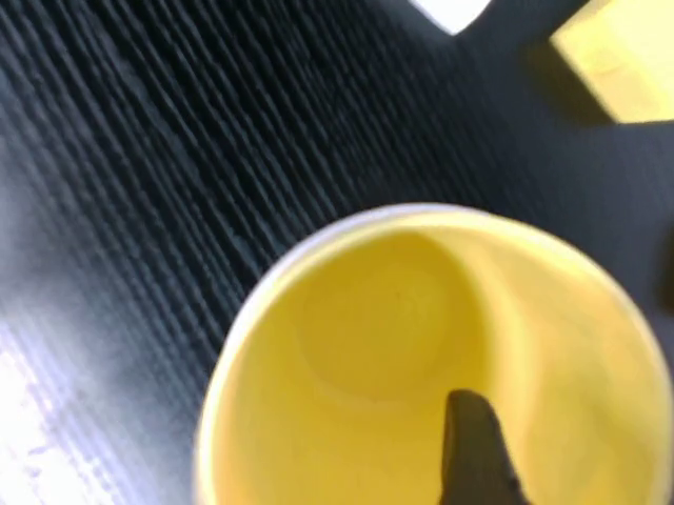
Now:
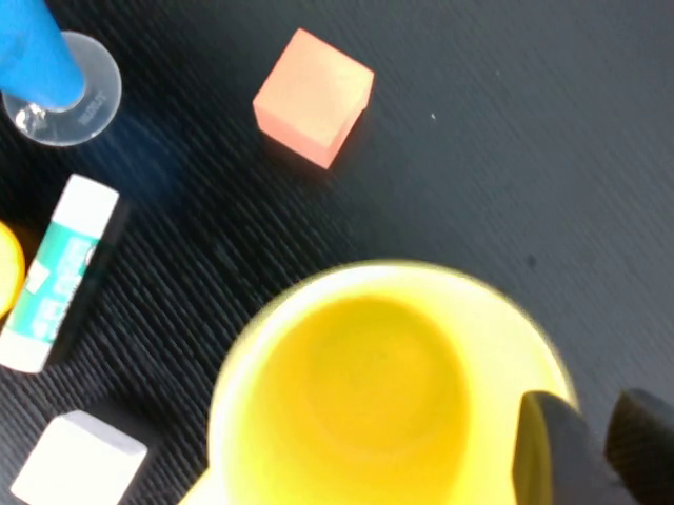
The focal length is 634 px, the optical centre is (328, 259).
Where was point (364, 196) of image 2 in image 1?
out of view
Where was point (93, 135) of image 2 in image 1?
out of view
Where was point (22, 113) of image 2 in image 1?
out of view
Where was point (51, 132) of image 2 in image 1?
out of view
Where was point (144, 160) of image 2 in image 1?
out of view
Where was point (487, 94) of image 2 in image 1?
out of view
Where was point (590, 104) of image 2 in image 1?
out of view
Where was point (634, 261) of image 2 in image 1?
out of view
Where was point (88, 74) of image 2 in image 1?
out of view
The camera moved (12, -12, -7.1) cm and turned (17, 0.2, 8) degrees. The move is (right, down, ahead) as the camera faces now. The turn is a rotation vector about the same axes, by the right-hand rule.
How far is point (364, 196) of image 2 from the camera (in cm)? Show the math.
Same point in image 1: out of view, so can't triangulate
Depth ~ 27.7 cm
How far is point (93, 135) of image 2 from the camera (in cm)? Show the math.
Same point in image 1: out of view, so can't triangulate
Depth ~ 27.6 cm
